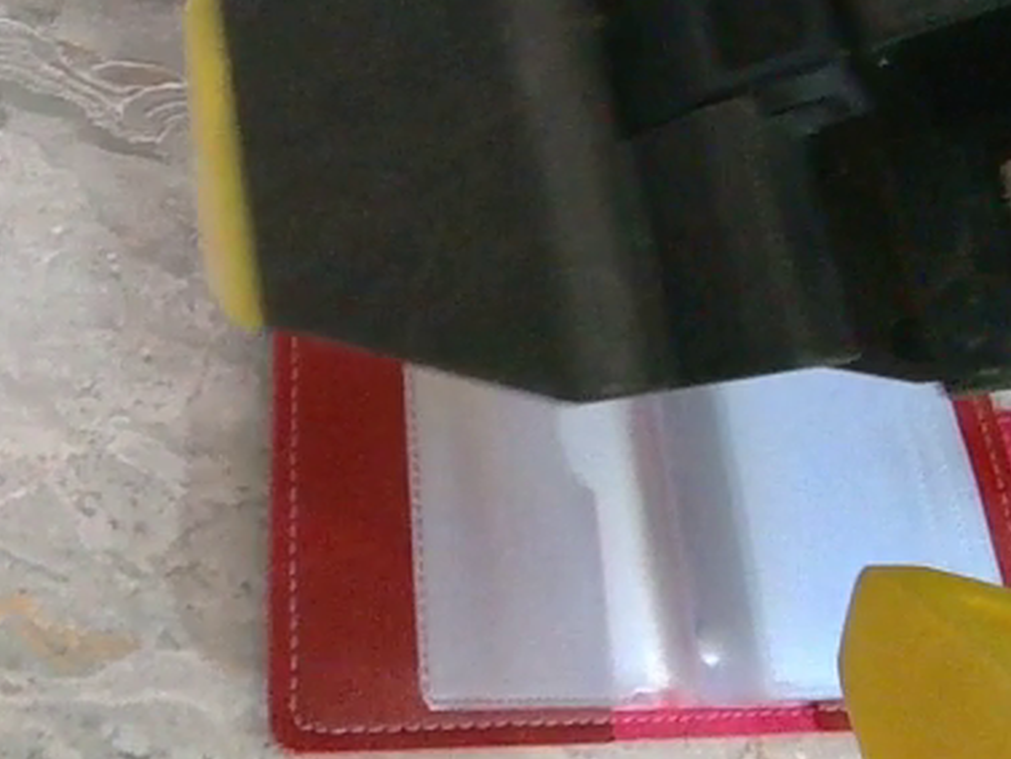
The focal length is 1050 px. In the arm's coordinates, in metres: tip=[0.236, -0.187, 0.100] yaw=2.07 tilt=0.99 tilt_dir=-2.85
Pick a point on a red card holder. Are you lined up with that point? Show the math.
Red card holder: pixel (343, 570)
Going straight down, the gripper lands at: (236, 707)
Offset right in the picture ≈ 0.016 m
Offset up in the picture ≈ 0.022 m
Picture right, in the arm's axes = (cos(yaw), sin(yaw)) = (cos(2.07), sin(2.07)) = (-0.479, 0.878)
Picture up, in the arm's axes = (-sin(yaw), cos(yaw)) = (-0.878, -0.479)
Move = offset right * picture right + offset up * picture up = 0.016 * (-0.479, 0.878) + 0.022 * (-0.878, -0.479) = (-0.027, 0.004) m
New position = tip + move = (0.236, -0.187) + (-0.027, 0.004) = (0.209, -0.183) m
Distance to move = sqrt((-0.027)^2 + 0.004^2) = 0.027 m
Lined up (within 0.02 m)? 0.027 >= 0.02, so no
